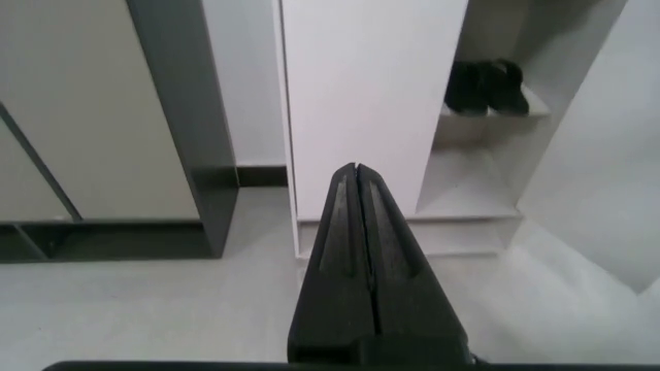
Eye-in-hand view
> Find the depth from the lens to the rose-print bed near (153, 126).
This photo doesn't show any rose-print bed.
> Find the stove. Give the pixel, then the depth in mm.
This image doesn't seem to have a stove in it.
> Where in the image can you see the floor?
(155, 299)
